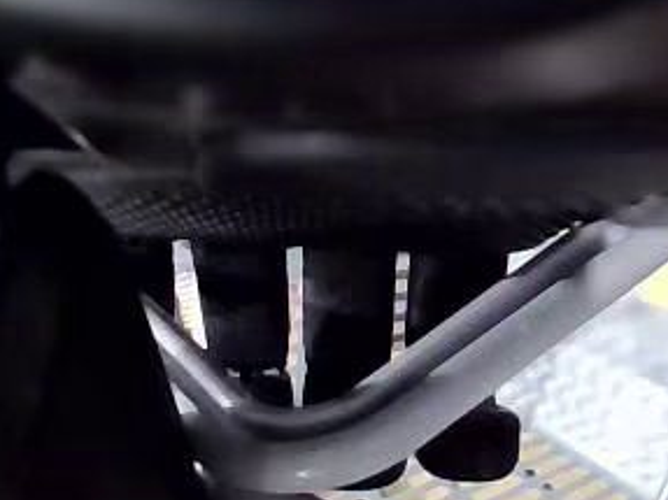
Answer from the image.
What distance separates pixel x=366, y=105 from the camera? 5.0 centimetres
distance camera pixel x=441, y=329 8.6 centimetres
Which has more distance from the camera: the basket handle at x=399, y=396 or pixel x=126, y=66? the basket handle at x=399, y=396
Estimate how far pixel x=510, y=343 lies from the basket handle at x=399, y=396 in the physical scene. 1.6 centimetres
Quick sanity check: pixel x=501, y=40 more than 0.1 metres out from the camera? no
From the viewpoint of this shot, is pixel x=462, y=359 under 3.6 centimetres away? no
